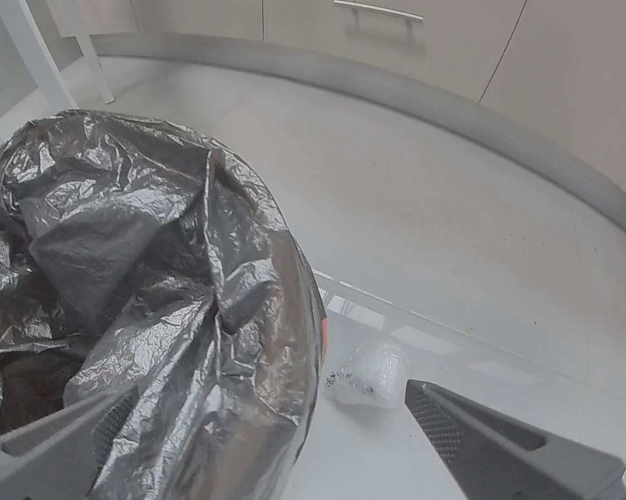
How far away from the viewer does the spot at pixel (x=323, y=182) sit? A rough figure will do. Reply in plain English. Approximately 472 mm.
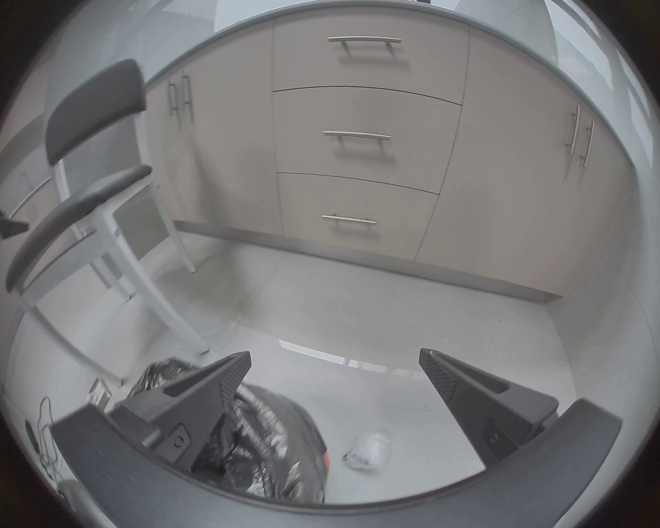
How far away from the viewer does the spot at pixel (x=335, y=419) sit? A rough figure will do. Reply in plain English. Approximately 309 mm.
